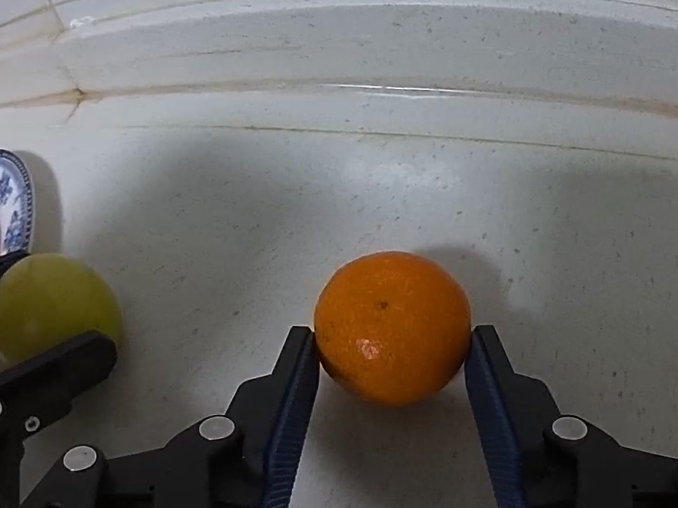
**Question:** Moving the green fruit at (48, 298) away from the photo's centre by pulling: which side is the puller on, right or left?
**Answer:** Left

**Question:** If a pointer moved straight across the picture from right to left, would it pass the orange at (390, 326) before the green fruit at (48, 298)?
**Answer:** Yes

